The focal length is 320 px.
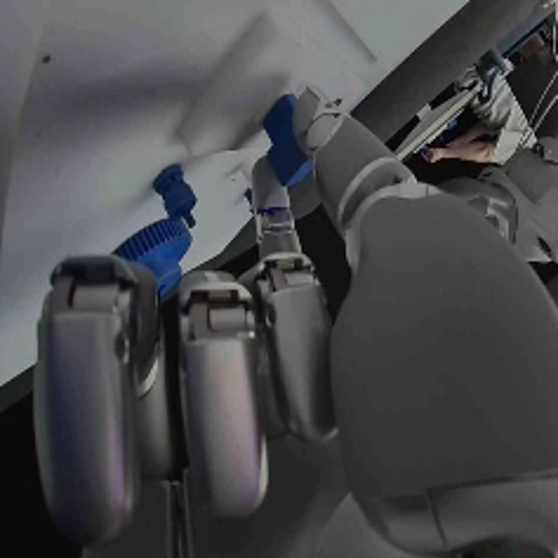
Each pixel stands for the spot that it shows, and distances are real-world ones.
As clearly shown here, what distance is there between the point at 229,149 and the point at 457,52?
33.0cm

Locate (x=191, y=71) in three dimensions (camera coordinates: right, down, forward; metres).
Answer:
(-0.029, -0.051, 0.090)

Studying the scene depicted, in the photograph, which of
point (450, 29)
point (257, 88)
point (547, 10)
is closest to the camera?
point (257, 88)

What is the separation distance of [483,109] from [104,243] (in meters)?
1.59

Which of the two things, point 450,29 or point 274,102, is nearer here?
point 274,102

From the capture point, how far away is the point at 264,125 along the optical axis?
0.14 metres

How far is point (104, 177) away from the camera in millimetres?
102

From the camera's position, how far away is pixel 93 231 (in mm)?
123

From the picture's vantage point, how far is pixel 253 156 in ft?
0.59

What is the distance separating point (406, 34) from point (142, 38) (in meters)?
0.15

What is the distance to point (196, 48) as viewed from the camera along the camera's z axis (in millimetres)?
82

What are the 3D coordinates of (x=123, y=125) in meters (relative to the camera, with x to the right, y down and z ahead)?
(-0.049, -0.036, 0.088)

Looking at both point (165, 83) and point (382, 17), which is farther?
point (382, 17)

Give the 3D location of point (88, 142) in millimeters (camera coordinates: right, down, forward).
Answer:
(-58, -30, 82)

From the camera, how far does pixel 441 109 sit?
120.5cm

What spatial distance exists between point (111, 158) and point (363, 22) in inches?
4.18

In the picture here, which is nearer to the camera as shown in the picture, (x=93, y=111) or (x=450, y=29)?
(x=93, y=111)

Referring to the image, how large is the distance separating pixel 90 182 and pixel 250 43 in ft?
0.21

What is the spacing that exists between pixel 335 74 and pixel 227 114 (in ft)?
0.20

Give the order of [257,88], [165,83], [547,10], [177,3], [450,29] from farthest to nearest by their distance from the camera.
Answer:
[547,10] → [450,29] → [257,88] → [165,83] → [177,3]

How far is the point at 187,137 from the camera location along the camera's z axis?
0.11m

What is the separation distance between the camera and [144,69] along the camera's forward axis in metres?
0.08

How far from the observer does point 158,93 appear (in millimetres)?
88
